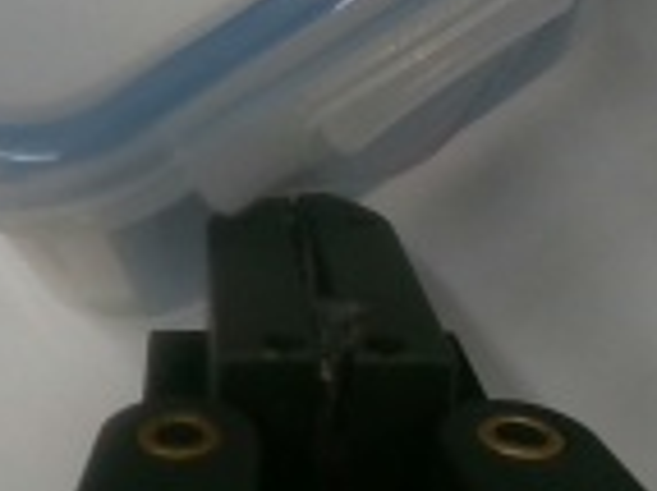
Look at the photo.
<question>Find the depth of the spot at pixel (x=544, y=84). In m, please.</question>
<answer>Roughly 0.136 m.</answer>
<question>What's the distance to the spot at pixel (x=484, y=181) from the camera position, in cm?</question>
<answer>Roughly 13.0 cm.</answer>
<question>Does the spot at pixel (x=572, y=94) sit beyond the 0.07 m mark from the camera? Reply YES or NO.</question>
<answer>YES.</answer>
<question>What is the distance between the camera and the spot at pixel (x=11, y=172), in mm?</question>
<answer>Roughly 89 mm.</answer>
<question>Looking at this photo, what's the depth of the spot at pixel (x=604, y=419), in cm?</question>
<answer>Roughly 11.7 cm.</answer>
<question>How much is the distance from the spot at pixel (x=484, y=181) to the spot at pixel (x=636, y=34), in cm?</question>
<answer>Roughly 3.1 cm.</answer>
